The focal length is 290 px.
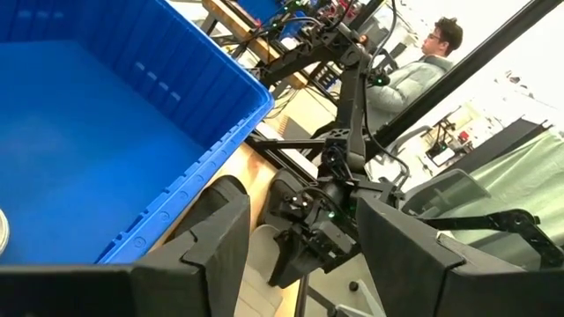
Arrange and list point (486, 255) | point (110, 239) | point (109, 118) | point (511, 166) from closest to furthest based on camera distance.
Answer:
point (486, 255) < point (110, 239) < point (109, 118) < point (511, 166)

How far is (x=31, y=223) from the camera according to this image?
350 mm

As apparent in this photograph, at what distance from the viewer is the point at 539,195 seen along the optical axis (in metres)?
2.227

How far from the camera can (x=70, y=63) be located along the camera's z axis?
554 millimetres

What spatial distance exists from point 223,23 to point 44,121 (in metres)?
1.445

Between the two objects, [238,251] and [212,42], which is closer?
[238,251]

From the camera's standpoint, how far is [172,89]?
61.0cm

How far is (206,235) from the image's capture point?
0.072 meters

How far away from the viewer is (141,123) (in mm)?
582

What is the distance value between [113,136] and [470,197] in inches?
110.43

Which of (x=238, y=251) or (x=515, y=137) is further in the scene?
(x=515, y=137)

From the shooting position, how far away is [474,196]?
248.6 centimetres

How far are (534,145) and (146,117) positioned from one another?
309.1 cm

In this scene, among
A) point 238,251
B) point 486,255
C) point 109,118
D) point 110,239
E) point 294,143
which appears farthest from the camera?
point 294,143

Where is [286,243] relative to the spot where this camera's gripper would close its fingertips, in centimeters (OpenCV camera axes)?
(-0.5, 11.8, 36.6)

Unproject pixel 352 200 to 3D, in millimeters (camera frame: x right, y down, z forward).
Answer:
(112, 65, 471)

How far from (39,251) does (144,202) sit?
0.503ft

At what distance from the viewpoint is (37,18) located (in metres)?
0.506

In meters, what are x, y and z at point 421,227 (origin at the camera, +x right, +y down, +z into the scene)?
(0.038, 0.018, 0.077)

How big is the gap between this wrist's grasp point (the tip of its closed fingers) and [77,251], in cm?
38.6

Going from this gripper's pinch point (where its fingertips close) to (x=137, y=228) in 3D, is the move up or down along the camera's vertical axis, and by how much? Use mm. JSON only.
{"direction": "down", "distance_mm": 32}

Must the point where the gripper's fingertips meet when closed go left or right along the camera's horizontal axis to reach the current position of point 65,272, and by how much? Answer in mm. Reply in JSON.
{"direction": "left", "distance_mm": 37}

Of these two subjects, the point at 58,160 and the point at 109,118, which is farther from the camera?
the point at 109,118

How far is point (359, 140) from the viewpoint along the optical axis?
518 millimetres

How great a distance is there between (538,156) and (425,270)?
3165 millimetres

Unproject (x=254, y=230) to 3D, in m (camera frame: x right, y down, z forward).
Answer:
(-0.062, 0.146, 0.603)

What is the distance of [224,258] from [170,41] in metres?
0.594
